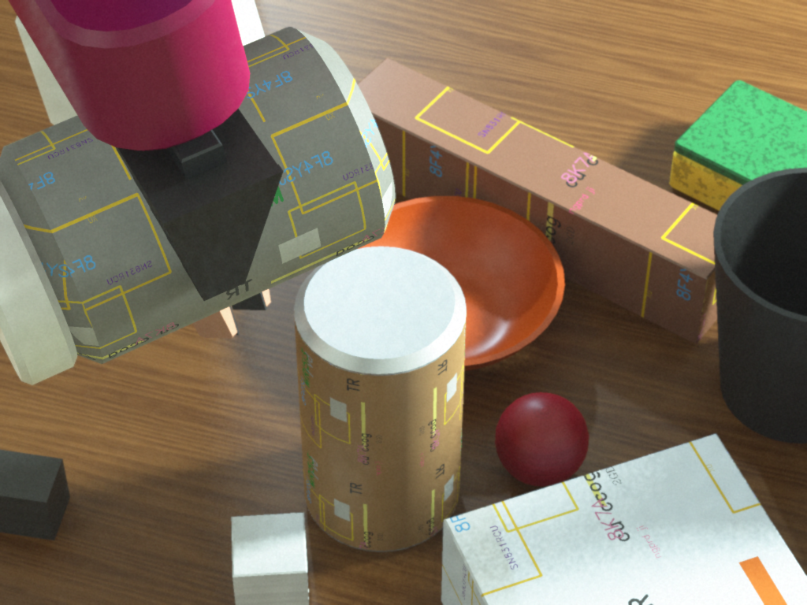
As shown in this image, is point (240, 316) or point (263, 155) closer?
point (263, 155)

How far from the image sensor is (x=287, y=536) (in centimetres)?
81.3

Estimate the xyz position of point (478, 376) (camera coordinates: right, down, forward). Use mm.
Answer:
(34, 33, 908)

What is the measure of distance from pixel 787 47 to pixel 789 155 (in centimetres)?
11.9

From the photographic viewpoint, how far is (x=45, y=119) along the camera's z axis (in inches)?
40.25

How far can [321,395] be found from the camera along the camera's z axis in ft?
2.550

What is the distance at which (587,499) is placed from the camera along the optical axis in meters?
0.791

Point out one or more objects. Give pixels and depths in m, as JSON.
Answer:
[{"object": "ball", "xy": [541, 439], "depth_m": 0.839}, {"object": "can", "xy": [381, 396], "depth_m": 0.764}]

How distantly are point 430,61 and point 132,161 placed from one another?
0.618 m

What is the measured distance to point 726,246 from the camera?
859 mm

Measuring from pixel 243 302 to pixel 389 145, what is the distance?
0.218 m

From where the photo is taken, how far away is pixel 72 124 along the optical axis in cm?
50.1

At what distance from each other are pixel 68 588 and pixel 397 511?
139 millimetres

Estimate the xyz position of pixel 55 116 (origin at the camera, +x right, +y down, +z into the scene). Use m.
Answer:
(-0.121, -0.065, 0.705)

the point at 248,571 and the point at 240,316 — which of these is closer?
the point at 248,571

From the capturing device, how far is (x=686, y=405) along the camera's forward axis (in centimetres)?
89.7

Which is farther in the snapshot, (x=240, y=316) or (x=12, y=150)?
(x=240, y=316)

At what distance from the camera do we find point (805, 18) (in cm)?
107.6
